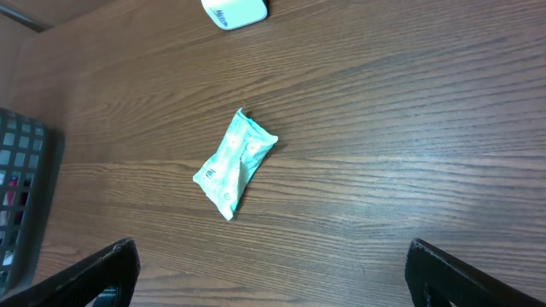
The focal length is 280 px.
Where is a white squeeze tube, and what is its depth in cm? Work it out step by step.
Pixel: (249, 15)
Edge pixels: (208, 14), (266, 14)
Size in pixels = 266 − 208 = 58 px
Actual size ≈ 8.8 cm
Depth = focal length × actual size / size in pixels = 280 × 8.8 / 58 = 42.5 cm
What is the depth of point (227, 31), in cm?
44.9
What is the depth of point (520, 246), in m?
0.240
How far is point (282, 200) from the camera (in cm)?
34.7
